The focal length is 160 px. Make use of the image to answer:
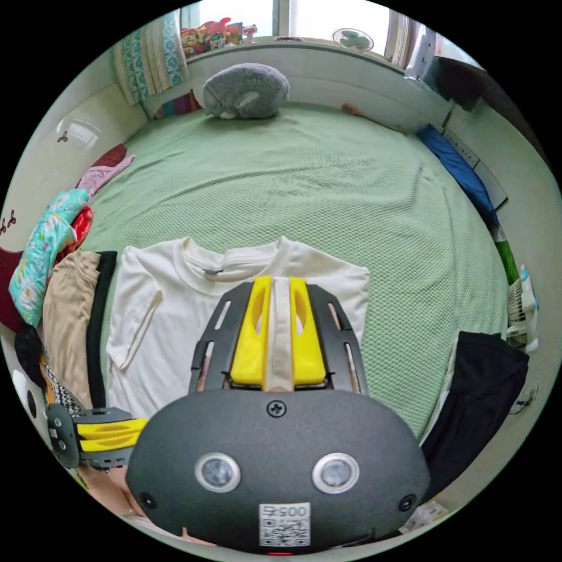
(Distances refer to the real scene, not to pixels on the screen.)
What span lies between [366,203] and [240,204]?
25.2 cm

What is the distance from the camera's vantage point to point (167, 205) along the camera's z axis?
0.291m

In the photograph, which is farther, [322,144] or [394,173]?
[322,144]

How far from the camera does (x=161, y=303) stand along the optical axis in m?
0.225

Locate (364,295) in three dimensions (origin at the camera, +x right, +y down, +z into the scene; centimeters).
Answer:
(12.1, 1.5, 22.5)

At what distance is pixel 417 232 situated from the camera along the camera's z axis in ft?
0.877

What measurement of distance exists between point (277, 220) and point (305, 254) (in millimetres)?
90

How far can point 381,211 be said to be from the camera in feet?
0.922

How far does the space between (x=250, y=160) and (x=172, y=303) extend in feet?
1.283

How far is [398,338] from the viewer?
0.199 meters

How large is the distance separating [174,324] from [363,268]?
30.9 cm

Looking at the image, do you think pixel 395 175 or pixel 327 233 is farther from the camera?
pixel 395 175

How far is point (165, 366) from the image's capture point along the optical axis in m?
0.195

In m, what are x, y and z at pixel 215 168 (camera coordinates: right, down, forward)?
(-0.173, -0.301, 0.338)

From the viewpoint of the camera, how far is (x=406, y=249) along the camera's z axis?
9.90 inches

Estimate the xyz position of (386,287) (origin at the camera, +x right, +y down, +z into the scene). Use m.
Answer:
(0.162, 0.003, 0.227)

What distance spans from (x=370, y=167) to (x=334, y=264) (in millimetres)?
363

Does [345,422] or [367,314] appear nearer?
[345,422]

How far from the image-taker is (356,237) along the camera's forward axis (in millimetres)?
260

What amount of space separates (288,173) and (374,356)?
402mm

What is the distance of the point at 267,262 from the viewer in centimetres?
23.3

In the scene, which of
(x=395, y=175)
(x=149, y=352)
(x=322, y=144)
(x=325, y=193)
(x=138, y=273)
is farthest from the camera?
(x=322, y=144)

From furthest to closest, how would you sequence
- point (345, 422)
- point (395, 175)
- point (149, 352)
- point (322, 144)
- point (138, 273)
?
point (322, 144) > point (395, 175) > point (138, 273) > point (149, 352) > point (345, 422)
